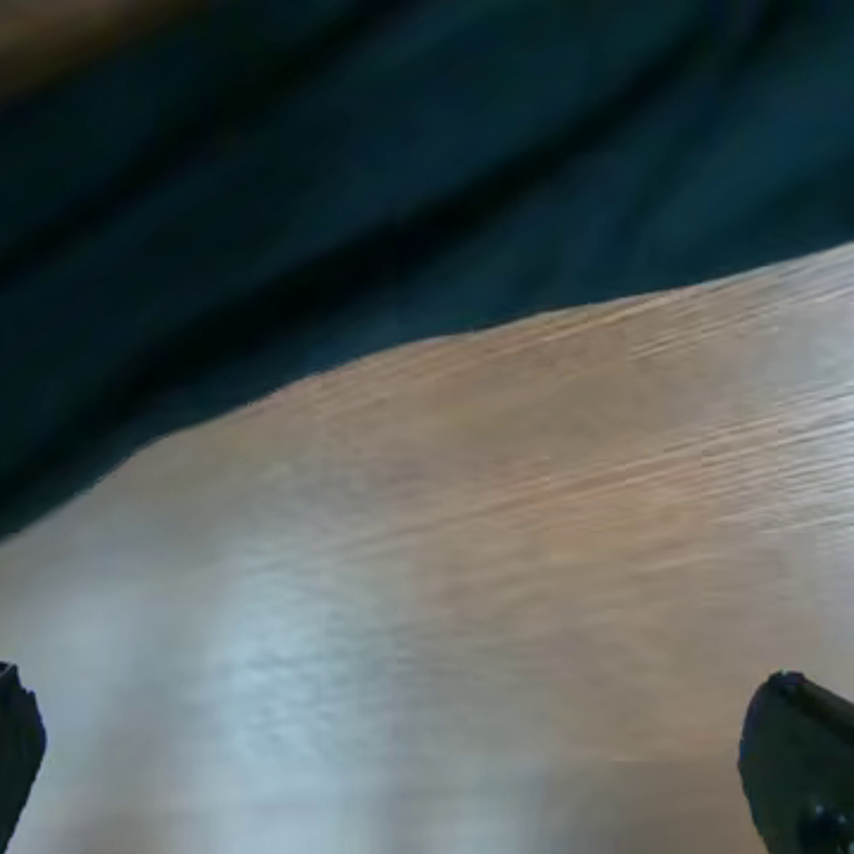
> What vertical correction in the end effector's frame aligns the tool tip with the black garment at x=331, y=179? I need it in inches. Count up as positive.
1.8
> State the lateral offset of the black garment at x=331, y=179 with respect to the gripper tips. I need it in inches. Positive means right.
-0.6
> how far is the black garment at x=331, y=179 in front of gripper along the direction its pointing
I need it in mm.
133
